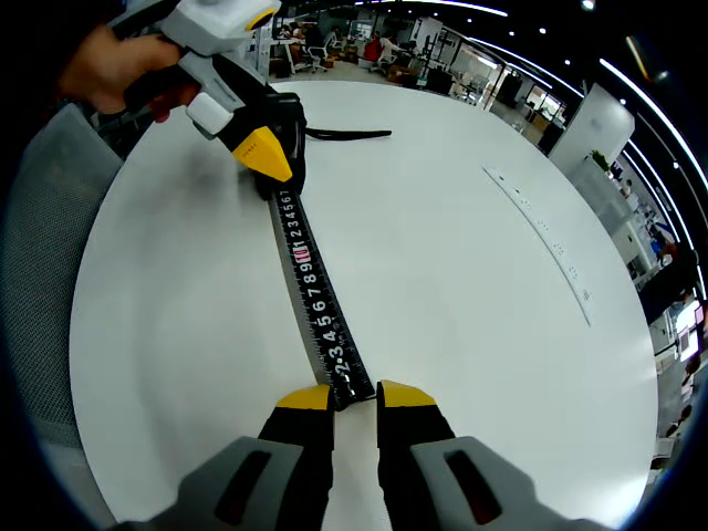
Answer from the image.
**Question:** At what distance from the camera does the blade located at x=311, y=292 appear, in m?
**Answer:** About 0.142 m from the camera.

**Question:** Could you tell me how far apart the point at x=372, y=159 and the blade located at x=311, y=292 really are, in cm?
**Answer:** My estimate is 18.8 cm.

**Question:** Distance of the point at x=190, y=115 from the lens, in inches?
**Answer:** Approximately 3.8 in.

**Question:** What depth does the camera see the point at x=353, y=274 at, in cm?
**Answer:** Around 16.6 cm.

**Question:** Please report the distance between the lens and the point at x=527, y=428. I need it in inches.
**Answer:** It's roughly 4.8 in from the lens.

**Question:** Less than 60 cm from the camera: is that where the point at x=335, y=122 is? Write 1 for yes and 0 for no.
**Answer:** 1

